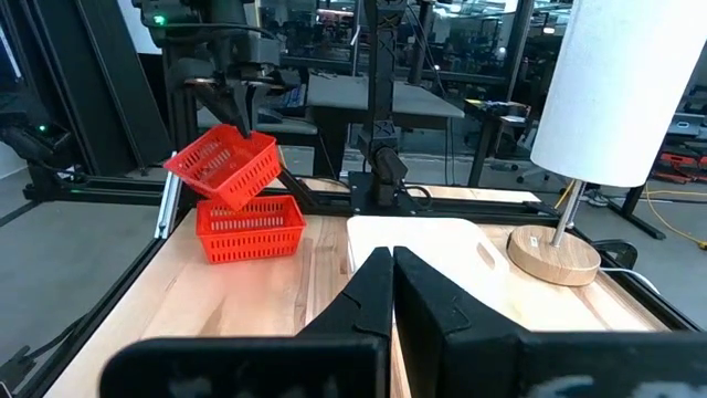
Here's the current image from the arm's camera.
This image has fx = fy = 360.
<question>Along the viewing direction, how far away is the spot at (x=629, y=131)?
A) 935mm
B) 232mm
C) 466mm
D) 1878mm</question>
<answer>C</answer>
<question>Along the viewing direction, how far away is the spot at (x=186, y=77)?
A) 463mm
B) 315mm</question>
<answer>A</answer>
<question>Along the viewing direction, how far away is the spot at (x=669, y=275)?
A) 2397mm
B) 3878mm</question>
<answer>A</answer>
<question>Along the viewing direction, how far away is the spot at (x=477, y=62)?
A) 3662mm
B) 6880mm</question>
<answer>A</answer>
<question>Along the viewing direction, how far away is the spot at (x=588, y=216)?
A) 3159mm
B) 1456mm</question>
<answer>A</answer>
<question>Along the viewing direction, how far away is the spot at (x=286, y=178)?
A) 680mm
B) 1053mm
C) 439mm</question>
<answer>A</answer>
